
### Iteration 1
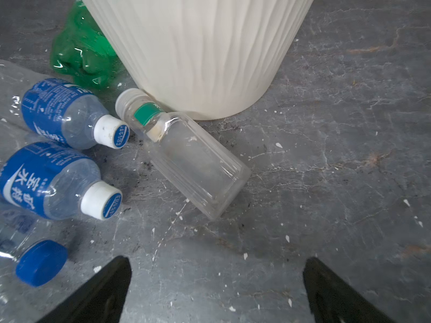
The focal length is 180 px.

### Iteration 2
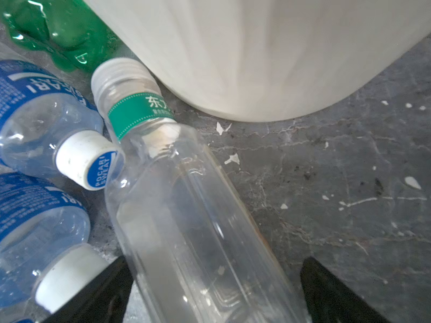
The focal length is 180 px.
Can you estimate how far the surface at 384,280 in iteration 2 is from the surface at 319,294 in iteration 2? 0.063 meters
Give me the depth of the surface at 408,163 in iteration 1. 0.229 meters
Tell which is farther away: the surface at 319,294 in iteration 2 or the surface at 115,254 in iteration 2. The surface at 115,254 in iteration 2
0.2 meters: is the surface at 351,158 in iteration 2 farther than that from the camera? No
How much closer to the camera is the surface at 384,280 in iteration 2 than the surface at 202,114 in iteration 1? 0.122 meters
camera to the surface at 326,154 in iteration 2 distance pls 0.122 meters
